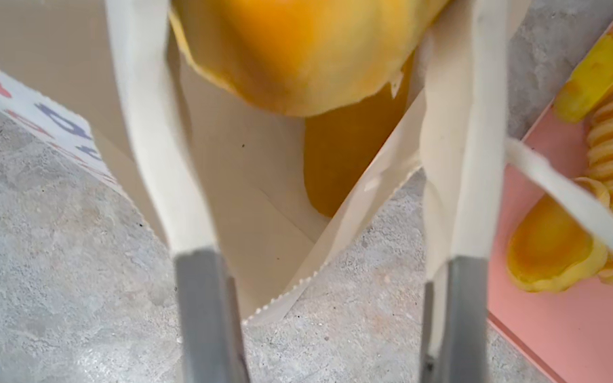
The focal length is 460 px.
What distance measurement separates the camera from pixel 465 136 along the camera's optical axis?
3.01 inches

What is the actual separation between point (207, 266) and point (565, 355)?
0.403 meters

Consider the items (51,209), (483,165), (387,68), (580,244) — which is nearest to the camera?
(483,165)

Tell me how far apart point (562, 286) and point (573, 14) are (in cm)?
24.3

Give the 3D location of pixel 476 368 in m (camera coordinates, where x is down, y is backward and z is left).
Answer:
(0.024, -0.060, -0.024)

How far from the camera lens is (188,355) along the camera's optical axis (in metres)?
0.063

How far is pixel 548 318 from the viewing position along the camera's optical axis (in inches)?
14.57

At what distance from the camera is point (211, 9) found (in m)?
0.089

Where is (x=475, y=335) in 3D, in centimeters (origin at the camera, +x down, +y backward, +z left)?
(2.0, -6.2, -2.5)

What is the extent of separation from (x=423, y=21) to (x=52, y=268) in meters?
0.377

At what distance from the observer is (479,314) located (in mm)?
63

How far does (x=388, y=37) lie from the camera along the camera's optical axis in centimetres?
9.0

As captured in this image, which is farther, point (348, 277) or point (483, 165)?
point (348, 277)

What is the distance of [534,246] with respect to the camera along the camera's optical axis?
0.349 metres

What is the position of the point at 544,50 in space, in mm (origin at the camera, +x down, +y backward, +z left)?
(-116, -424, -217)

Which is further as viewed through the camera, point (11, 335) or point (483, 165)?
point (11, 335)

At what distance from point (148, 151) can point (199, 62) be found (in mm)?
33

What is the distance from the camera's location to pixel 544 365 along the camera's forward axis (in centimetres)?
36.0

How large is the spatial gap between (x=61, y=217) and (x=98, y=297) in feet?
0.220

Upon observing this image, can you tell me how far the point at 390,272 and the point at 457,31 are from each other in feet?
1.017

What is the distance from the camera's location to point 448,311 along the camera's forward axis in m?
0.064

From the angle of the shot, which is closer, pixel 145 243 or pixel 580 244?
pixel 580 244

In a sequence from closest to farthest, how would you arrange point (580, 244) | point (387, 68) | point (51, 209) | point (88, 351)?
point (387, 68) < point (580, 244) < point (88, 351) < point (51, 209)
